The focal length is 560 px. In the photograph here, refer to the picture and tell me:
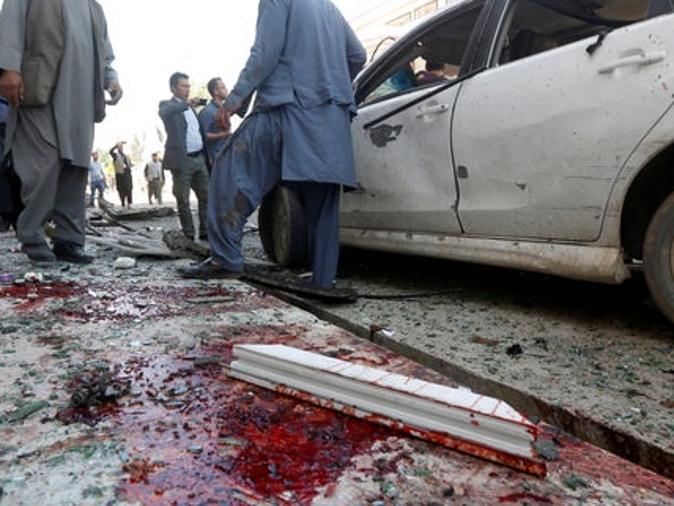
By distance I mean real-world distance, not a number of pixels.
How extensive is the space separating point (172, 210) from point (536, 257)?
8.51m

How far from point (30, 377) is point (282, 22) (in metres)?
2.22

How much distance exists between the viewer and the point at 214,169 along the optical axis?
3.31 metres

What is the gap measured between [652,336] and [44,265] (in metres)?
3.47

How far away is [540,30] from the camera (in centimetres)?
341

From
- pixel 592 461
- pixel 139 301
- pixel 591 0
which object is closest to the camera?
pixel 592 461

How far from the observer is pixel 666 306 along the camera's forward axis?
7.40 ft

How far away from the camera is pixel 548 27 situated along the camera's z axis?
3469mm

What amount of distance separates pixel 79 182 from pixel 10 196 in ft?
6.08

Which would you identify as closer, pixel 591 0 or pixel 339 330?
pixel 339 330

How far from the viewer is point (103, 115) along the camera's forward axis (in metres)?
3.86

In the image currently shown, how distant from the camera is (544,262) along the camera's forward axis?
103 inches

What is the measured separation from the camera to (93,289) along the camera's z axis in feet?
9.49

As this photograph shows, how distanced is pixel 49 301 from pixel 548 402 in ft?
7.13

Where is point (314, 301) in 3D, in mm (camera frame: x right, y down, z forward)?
(-127, 258, 2971)

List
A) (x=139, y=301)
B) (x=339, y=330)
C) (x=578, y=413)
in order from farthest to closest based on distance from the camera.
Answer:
(x=139, y=301) > (x=339, y=330) > (x=578, y=413)

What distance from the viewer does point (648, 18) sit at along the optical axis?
2.32m

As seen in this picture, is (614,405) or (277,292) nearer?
(614,405)

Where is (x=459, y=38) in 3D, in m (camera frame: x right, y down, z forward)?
(0.75, -1.34, 3.49)

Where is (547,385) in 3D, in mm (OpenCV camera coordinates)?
(682, 430, 1867)

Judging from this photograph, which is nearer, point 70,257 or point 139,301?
point 139,301

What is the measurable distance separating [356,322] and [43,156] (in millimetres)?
2331

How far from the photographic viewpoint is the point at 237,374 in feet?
5.35
